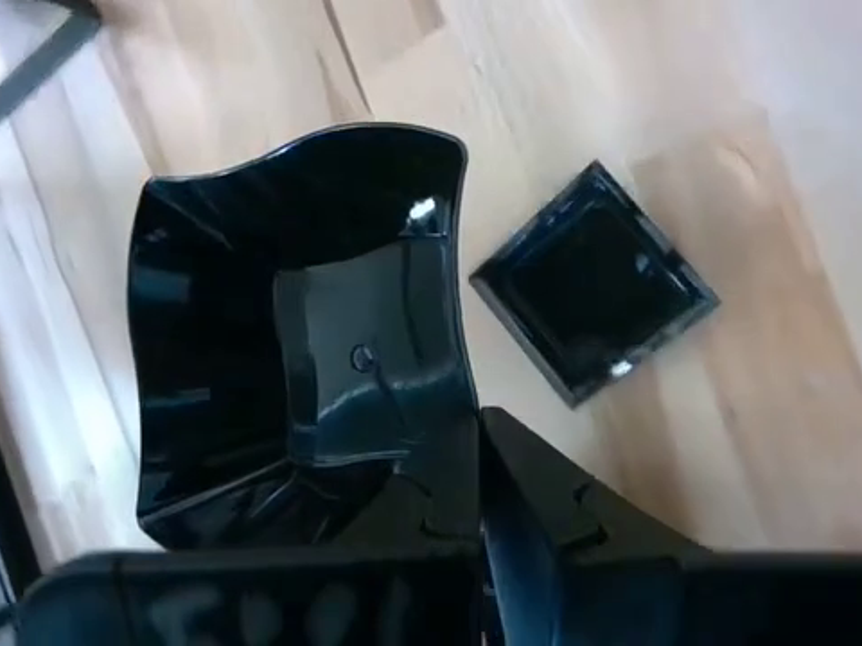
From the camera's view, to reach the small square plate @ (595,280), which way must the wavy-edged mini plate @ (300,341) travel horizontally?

right

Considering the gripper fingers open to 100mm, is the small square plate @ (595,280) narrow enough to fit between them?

yep

